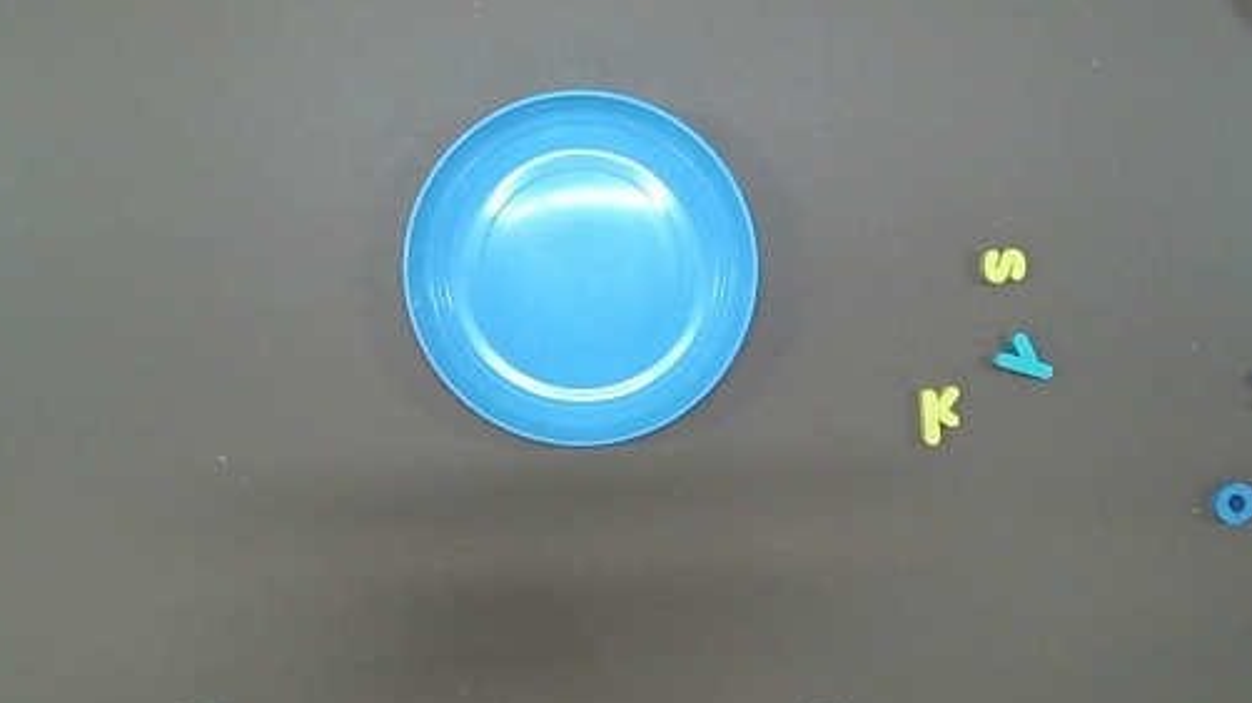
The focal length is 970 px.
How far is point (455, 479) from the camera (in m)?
0.575
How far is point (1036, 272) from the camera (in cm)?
56.5
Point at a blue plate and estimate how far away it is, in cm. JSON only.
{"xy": [582, 238], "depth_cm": 55.5}
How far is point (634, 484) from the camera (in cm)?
57.6
